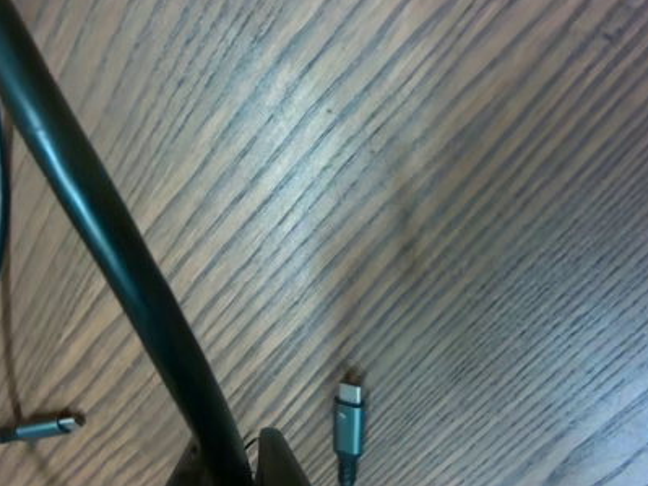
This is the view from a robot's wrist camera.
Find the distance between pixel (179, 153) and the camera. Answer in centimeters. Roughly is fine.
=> About 19 centimeters from the camera.
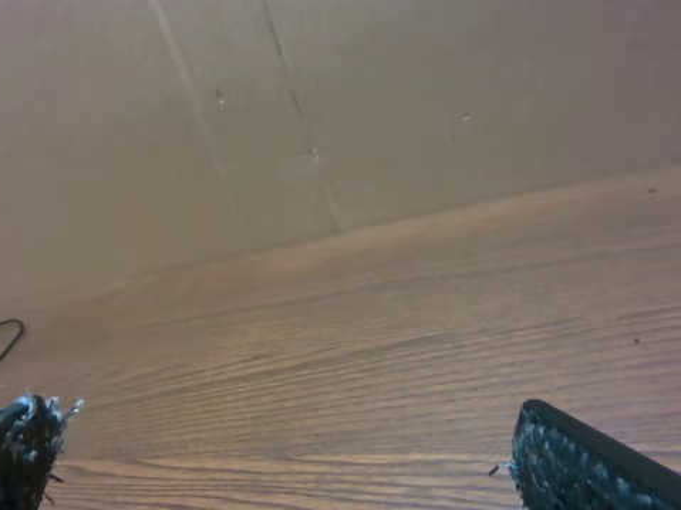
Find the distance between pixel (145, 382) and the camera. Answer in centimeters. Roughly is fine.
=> About 47 centimeters from the camera.
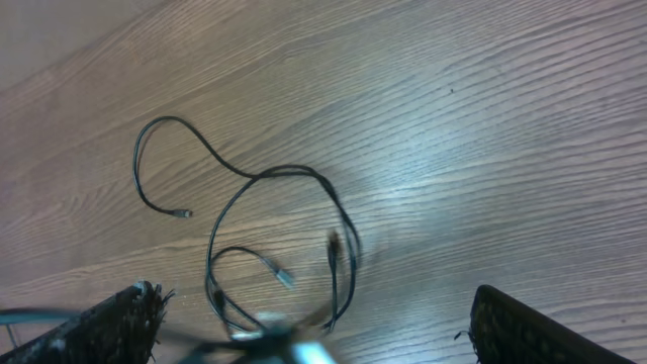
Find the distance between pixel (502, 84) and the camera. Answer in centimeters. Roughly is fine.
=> About 36 centimeters from the camera.
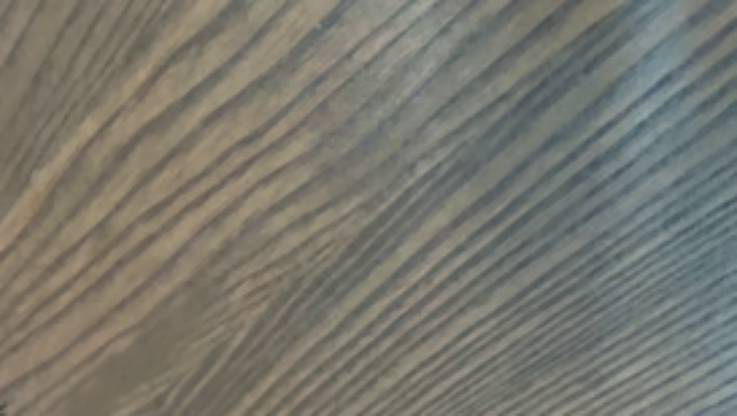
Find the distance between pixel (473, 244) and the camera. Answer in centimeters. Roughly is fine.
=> About 21 centimeters from the camera.
